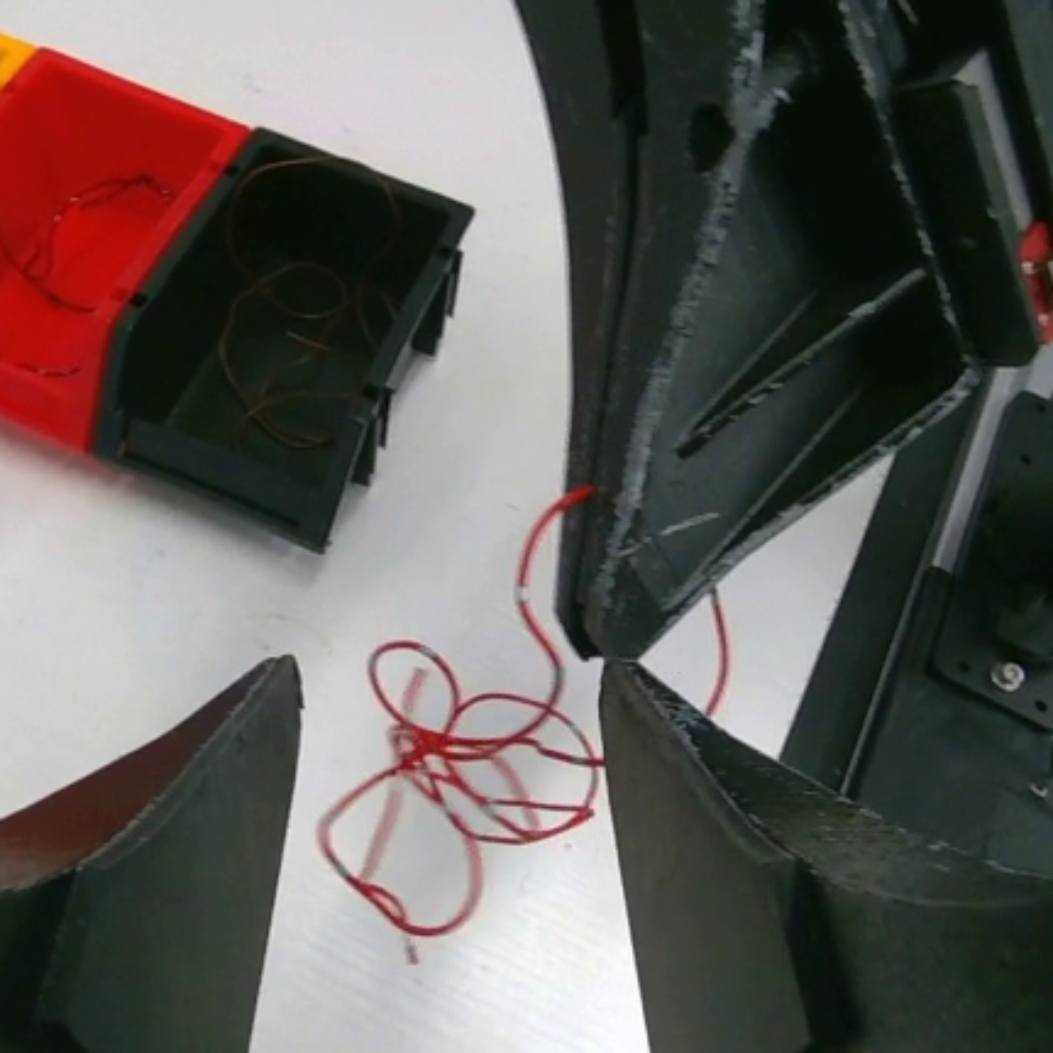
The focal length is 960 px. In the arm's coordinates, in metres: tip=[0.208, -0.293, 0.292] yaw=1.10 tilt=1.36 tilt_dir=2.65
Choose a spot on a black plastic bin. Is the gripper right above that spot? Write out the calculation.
Black plastic bin: pixel (265, 345)
Going straight down, the gripper lands at: (380, 915)
Offset right in the image ~ -0.072 m
Offset up in the image ~ 0.283 m
Image right, in the arm's axes = (cos(yaw), sin(yaw)) = (cos(1.10), sin(1.10)) = (0.454, 0.891)
Image up, in the arm's axes = (-sin(yaw), cos(yaw)) = (-0.891, 0.454)
Move = offset right * image right + offset up * image up = -0.072 * (0.454, 0.891) + 0.283 * (-0.891, 0.454) = (-0.285, 0.064) m
New position = tip + move = (0.208, -0.293) + (-0.285, 0.064) = (-0.077, -0.229) m
Length of the move = sqrt((-0.285)**2 + 0.064**2) = 0.292 m
Lined up (within 0.02 m)? 0.292 >= 0.02, so no
